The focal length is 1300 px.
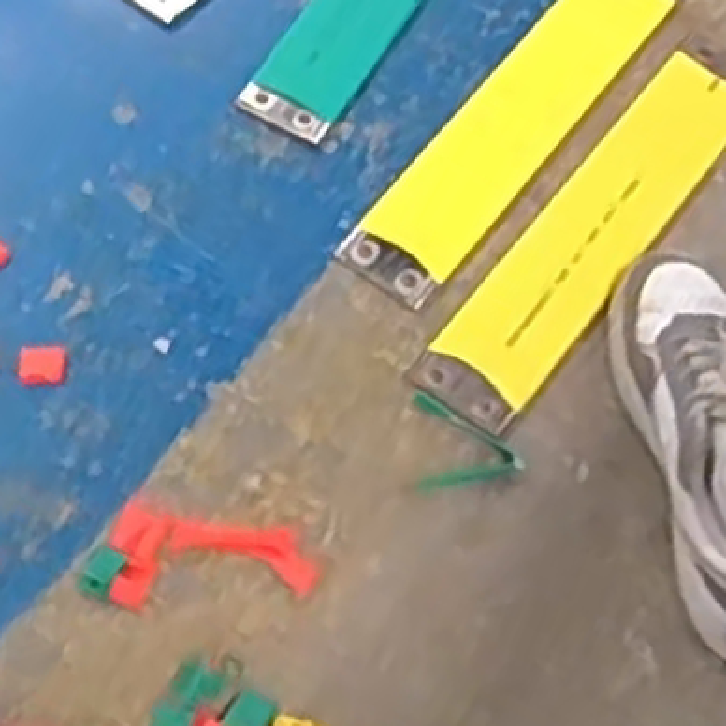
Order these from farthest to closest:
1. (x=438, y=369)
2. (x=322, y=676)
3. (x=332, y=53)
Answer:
1. (x=332, y=53)
2. (x=438, y=369)
3. (x=322, y=676)

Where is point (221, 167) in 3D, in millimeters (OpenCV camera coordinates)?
(-110, -152, 999)

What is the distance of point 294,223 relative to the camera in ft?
3.222

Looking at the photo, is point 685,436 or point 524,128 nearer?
point 685,436

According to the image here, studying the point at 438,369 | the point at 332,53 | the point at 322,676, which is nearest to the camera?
the point at 322,676

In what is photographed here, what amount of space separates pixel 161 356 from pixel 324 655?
9.51 inches

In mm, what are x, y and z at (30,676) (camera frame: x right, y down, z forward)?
(-209, 196, 819)

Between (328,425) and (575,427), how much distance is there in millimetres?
170

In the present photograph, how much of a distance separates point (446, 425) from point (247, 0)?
16.03 inches

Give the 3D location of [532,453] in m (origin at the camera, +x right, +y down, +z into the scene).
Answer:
(0.114, 0.061, 0.901)

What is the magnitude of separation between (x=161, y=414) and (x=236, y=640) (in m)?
0.168

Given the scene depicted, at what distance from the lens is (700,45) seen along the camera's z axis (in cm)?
106.1

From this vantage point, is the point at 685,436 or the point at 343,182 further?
the point at 343,182

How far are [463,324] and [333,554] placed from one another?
0.625 ft

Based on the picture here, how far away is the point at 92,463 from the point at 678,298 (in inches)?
16.30

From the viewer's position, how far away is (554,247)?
0.975m

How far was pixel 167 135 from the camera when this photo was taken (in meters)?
1.005

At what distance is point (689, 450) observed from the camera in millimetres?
827

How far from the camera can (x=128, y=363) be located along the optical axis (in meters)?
0.920

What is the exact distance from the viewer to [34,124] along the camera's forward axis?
0.986m

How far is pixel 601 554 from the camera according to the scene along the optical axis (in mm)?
878

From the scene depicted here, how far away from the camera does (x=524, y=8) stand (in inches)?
42.66

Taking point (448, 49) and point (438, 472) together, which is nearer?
point (438, 472)
